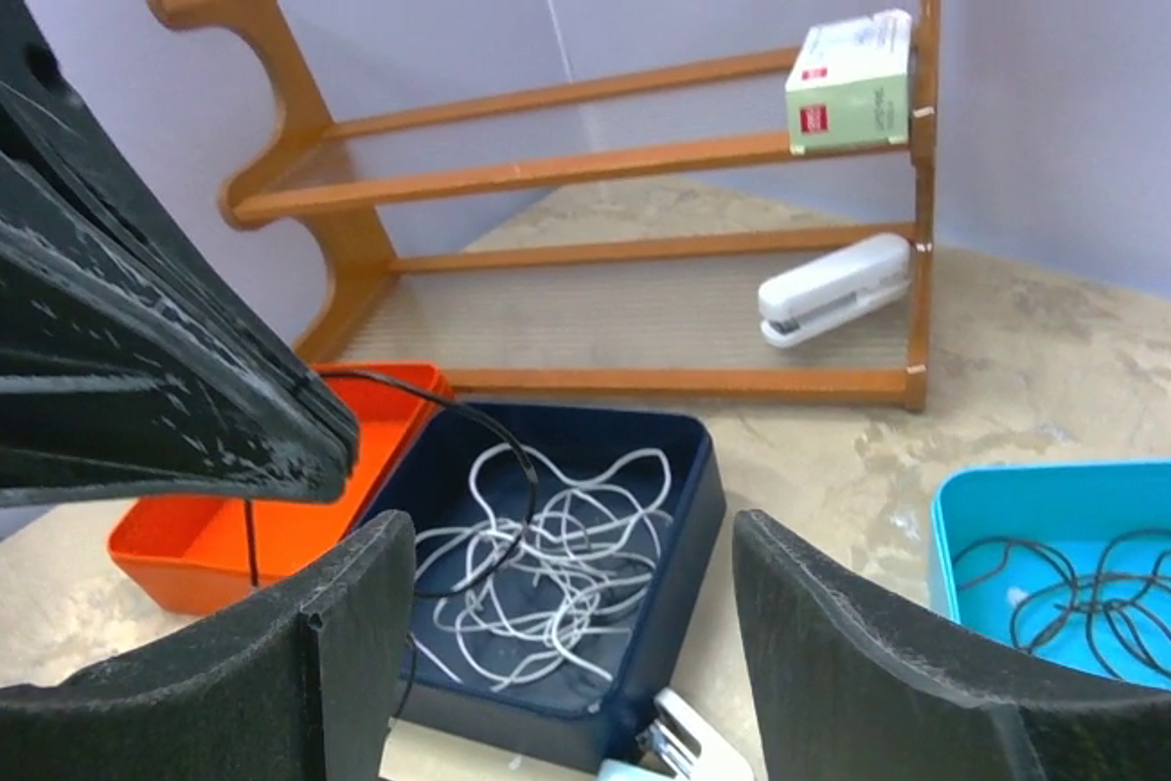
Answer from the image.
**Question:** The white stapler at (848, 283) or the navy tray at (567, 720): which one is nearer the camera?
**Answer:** The navy tray is closer to the camera.

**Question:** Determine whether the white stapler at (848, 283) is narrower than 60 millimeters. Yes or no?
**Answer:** Yes.

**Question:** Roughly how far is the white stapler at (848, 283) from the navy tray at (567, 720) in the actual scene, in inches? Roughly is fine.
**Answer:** About 13 inches, straight-line.

